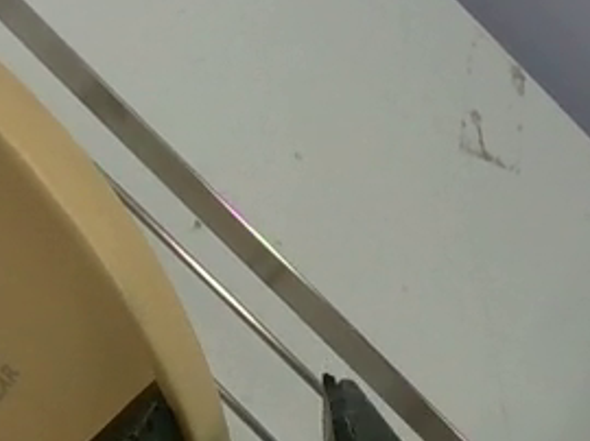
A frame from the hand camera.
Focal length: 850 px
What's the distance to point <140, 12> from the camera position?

0.435 meters

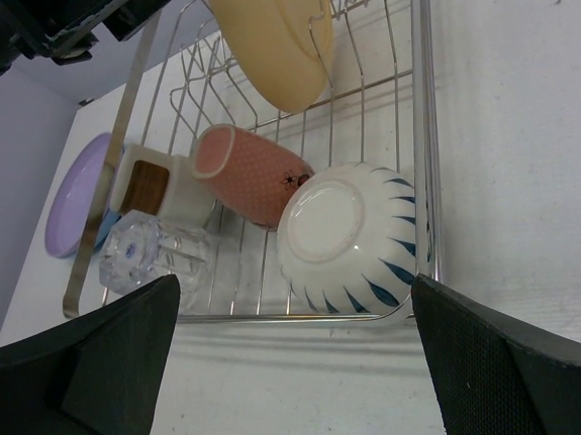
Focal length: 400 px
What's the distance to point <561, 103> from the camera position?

0.265 meters

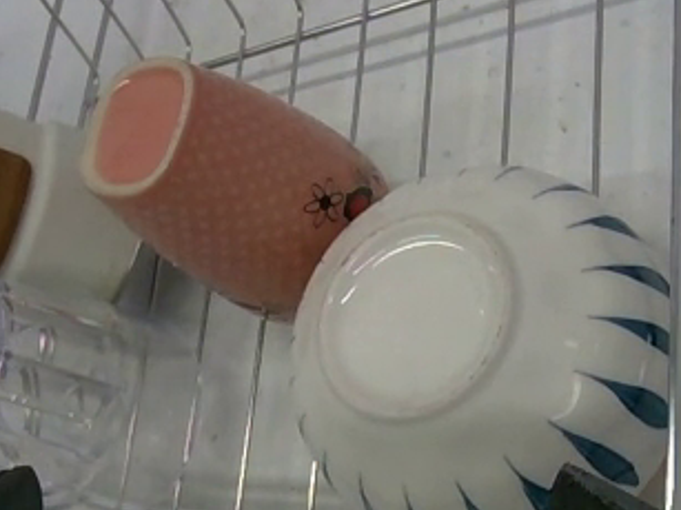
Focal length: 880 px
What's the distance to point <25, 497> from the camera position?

0.135 meters

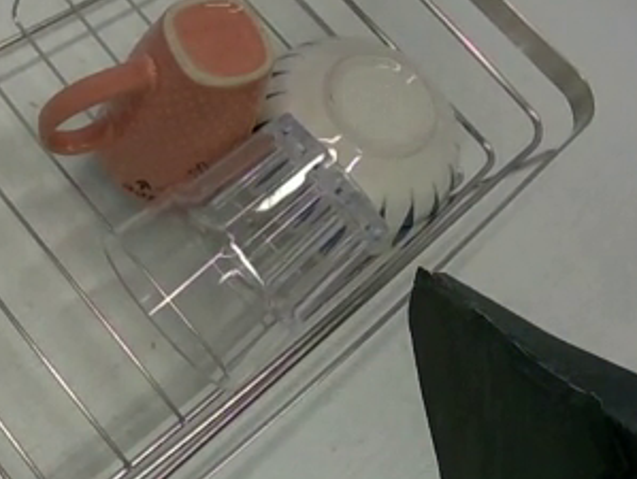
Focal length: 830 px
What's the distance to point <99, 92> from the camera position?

0.319 meters

